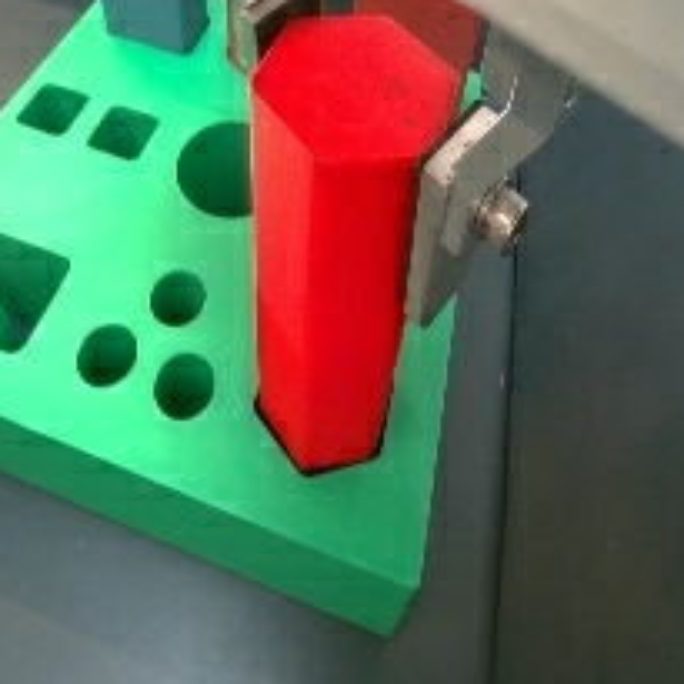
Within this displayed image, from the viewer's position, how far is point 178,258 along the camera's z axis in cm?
21.9

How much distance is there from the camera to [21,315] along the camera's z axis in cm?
25.1

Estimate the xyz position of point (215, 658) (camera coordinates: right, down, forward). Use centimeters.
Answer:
(-4.8, 9.0, 19.9)

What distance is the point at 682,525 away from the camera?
0.587 feet

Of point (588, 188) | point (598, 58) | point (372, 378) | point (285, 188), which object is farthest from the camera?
point (588, 188)

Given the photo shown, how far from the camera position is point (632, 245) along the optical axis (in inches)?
9.66

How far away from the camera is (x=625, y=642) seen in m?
0.176

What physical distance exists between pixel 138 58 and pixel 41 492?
175mm

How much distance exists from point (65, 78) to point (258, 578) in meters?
0.214

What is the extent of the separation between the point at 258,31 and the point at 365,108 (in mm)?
36

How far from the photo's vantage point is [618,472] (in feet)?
0.665

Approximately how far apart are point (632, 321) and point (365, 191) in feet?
0.541

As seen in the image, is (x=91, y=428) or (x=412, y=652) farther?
(x=412, y=652)

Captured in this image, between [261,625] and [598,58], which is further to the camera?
[261,625]

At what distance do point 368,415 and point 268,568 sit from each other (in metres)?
0.062

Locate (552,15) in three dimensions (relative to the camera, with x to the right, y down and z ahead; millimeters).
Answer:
(28, -33, 69)

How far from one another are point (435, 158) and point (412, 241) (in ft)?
0.068

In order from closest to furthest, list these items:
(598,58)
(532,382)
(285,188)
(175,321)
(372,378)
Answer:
(598,58), (285,188), (372,378), (175,321), (532,382)

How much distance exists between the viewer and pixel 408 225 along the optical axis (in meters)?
0.127

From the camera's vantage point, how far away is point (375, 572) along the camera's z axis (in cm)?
17.0

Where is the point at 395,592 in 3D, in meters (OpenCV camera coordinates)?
(0.017, 0.062, 0.174)

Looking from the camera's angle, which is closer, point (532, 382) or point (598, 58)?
point (598, 58)

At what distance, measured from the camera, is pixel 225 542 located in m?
0.192
